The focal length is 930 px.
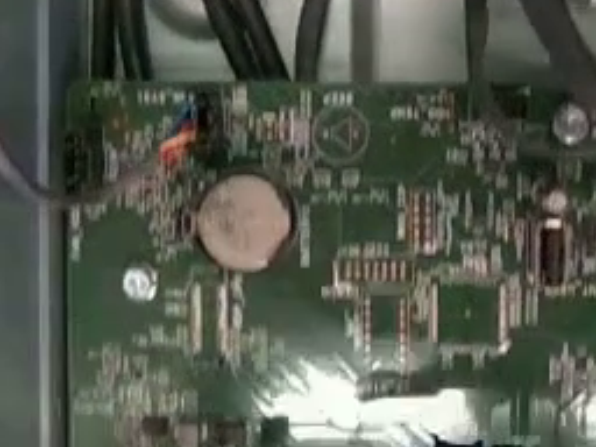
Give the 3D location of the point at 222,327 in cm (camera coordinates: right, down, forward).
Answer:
(-1.6, 2.3, 21.3)

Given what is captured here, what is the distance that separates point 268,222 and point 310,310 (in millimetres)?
23

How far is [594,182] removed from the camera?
0.649ft

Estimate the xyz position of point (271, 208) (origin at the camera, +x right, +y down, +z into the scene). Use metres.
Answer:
(-0.005, -0.003, 0.202)

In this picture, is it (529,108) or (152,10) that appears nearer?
(529,108)

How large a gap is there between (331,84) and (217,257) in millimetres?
45

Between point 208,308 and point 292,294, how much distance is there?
0.062 ft

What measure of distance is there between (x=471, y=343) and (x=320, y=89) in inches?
2.59

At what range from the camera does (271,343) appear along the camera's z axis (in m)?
0.212

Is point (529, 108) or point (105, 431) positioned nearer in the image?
point (529, 108)

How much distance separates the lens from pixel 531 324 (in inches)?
8.04

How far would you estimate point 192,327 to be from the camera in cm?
21.4

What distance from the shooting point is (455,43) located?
21.1 centimetres

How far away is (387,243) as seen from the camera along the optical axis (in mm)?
206

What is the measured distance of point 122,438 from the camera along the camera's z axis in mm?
219

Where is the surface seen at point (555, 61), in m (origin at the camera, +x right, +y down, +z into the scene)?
(0.040, -0.025, 0.138)

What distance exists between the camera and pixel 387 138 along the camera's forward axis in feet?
0.666

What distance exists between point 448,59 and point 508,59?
0.047 feet

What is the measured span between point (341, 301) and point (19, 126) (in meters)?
0.077

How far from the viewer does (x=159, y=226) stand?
0.212m
